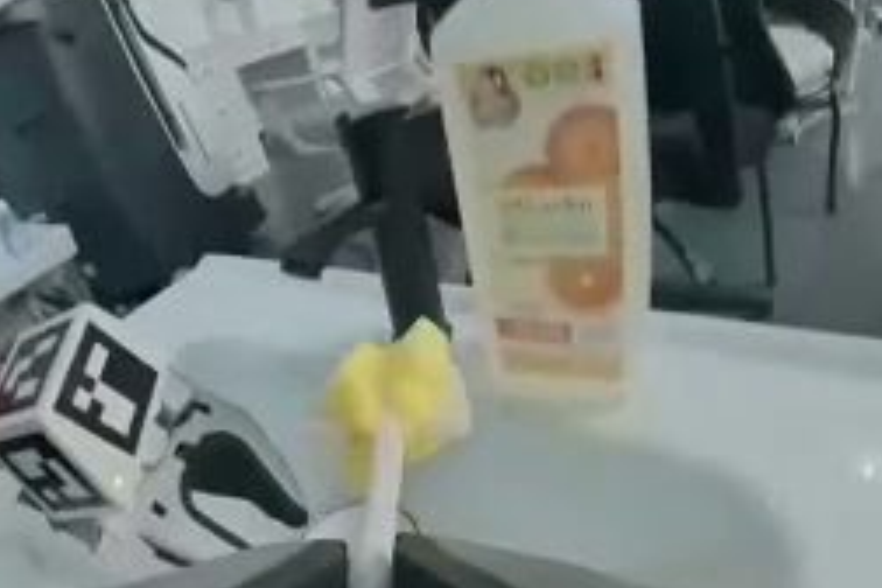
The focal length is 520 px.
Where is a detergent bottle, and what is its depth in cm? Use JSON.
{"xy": [547, 215], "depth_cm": 25.8}
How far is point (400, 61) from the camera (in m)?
1.514
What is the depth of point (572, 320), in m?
0.283
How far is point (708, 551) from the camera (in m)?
0.247
